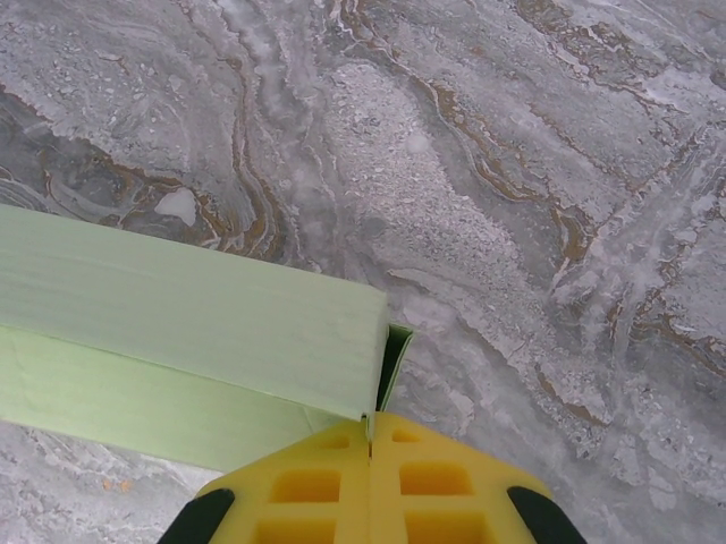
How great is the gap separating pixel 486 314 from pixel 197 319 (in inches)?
6.07

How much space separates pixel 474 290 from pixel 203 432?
146 millimetres

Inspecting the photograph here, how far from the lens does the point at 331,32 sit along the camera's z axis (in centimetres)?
25.8

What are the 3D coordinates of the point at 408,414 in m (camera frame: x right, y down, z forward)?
(0.020, 0.062, 0.195)

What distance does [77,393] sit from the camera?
0.101 m

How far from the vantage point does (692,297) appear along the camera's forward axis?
0.217m

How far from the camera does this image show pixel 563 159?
0.238 metres

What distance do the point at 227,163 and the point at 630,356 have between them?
0.219m

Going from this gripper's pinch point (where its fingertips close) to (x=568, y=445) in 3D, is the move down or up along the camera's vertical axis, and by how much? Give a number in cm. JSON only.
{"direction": "down", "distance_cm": 4.1}

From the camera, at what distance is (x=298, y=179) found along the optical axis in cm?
22.8

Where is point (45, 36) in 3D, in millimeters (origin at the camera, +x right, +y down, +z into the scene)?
(-181, -134, 249)

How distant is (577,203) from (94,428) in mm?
229

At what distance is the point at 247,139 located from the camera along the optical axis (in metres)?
0.234

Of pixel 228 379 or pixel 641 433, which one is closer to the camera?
pixel 228 379

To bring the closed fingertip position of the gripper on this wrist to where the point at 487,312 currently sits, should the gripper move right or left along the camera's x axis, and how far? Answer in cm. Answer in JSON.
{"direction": "right", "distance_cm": 5.7}

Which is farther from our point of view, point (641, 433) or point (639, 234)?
point (639, 234)

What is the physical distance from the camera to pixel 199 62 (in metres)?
0.248

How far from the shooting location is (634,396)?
201 millimetres

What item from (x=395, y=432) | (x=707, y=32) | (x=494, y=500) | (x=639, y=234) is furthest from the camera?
(x=707, y=32)

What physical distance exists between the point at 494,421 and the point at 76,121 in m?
0.259

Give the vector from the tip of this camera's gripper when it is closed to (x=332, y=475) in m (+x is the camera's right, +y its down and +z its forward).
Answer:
(-0.006, -0.003, -0.022)

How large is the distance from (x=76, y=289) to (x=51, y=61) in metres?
0.230

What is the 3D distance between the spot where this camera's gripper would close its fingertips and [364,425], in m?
0.011

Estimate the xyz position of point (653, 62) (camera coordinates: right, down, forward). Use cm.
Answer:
(17.3, -12.5, 26.2)

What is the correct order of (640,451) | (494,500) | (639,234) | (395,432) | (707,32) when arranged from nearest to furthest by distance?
(494,500), (395,432), (640,451), (639,234), (707,32)

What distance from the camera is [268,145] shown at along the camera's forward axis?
0.233 meters

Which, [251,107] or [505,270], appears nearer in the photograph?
[505,270]
